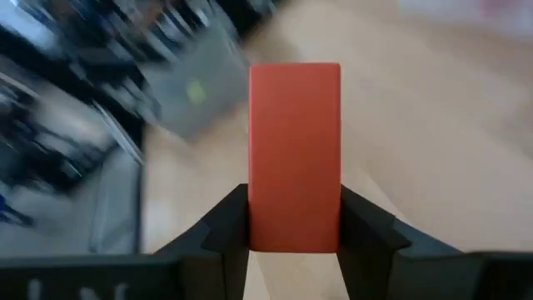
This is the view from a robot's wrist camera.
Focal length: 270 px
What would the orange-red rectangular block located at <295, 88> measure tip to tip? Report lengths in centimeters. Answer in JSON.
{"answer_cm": 6.0}
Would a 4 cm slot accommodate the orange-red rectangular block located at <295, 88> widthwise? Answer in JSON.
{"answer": true}
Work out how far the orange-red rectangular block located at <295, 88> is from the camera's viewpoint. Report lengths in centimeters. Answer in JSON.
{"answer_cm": 8.6}
